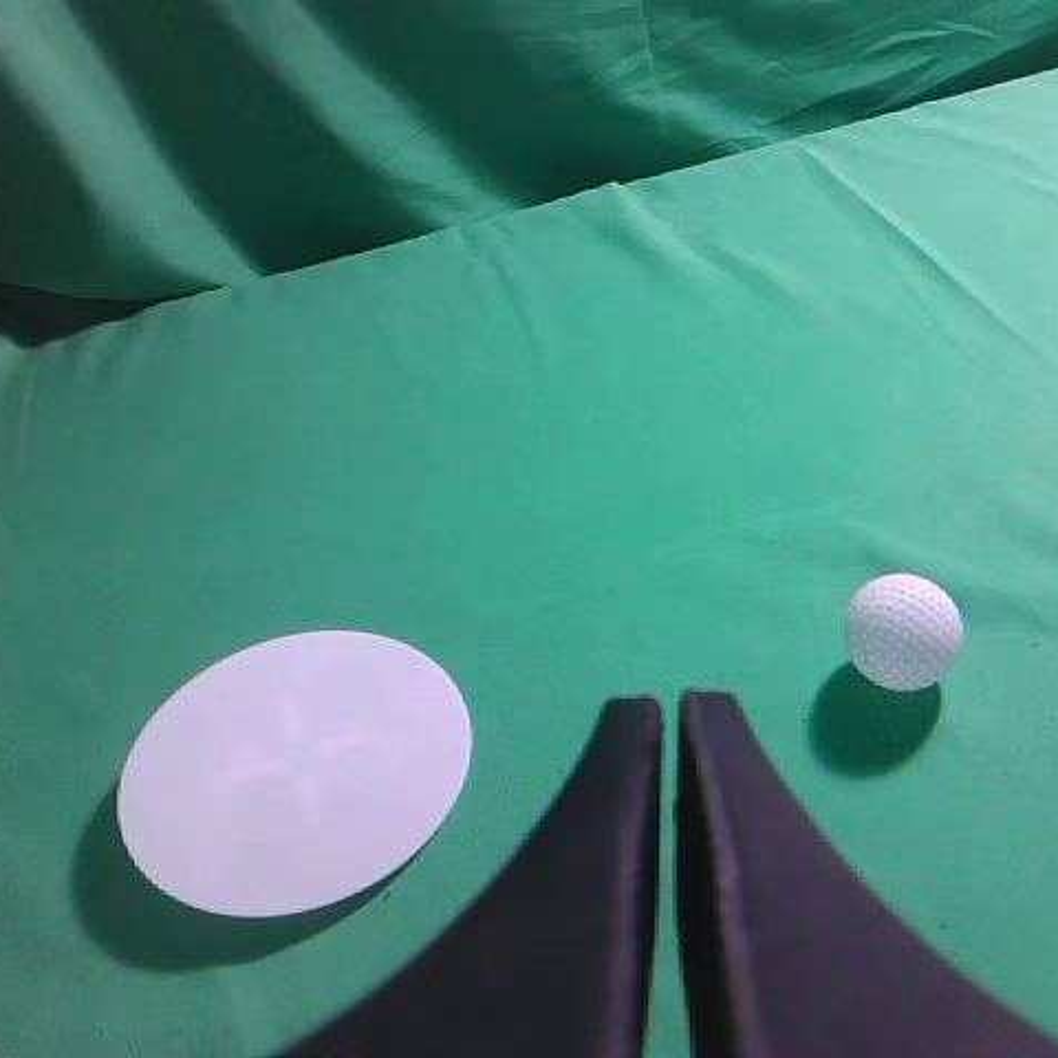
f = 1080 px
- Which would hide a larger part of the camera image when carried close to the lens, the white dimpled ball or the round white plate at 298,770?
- The round white plate
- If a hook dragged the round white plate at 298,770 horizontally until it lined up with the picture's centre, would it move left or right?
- Right
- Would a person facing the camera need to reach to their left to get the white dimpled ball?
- Yes
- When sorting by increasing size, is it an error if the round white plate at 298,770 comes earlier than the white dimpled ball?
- Yes
